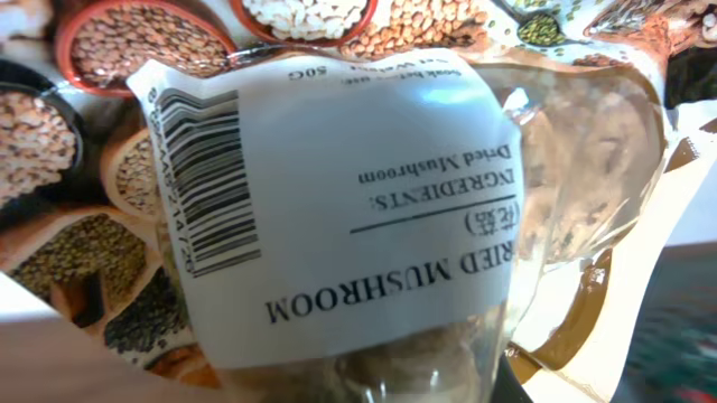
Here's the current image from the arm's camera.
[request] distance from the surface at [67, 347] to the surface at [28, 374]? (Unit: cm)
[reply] Approximately 4.5 centimeters.
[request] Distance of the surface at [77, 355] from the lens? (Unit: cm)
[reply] It's about 49.5 centimeters away.
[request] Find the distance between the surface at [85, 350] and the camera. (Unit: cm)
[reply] Looks like 50.0 centimeters.
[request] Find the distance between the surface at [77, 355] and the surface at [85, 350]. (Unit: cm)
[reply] I get 1.0 centimeters.
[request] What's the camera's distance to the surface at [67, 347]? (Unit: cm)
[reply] Depth: 50.0 centimeters.
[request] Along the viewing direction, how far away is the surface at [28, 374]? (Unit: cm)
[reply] It's 47.1 centimeters away.
